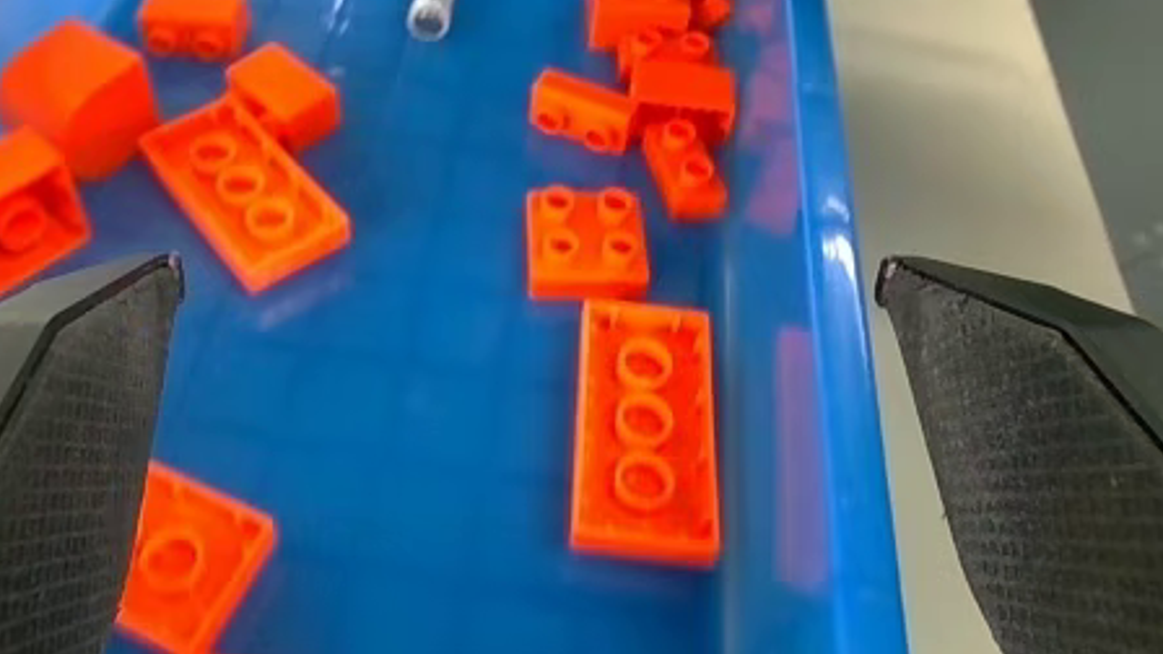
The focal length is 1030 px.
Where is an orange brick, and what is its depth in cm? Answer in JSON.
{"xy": [642, 473], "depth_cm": 21.2}
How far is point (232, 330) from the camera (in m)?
0.240
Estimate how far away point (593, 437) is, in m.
0.216
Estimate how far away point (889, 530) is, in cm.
15.8
